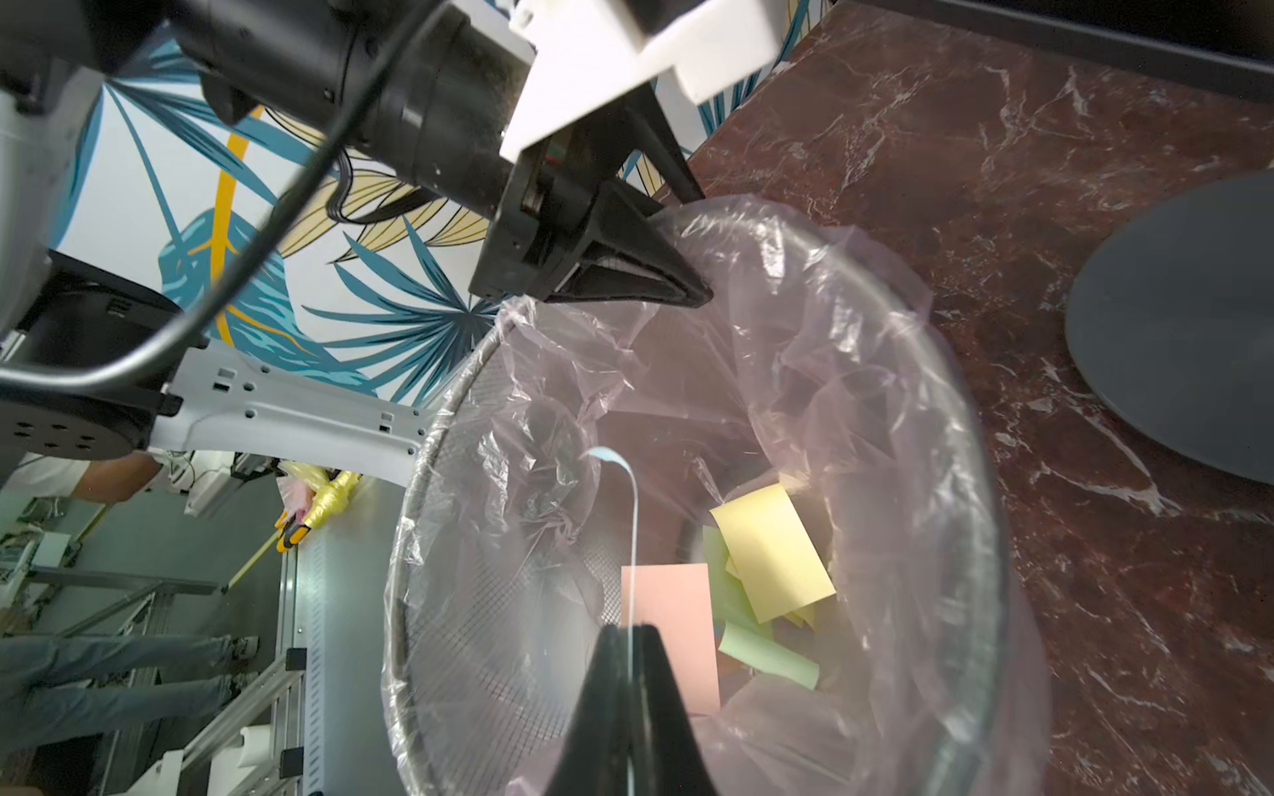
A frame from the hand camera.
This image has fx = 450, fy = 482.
- the pale yellow square sticky note near x=776, y=559 width (metres): 0.05
- which farther the pink sticky note near x=674, y=598 or the pale yellow square sticky note near x=776, y=559: pale yellow square sticky note
- Distance (the pale yellow square sticky note near x=776, y=559, the pink sticky note near x=674, y=598) (metres): 0.08
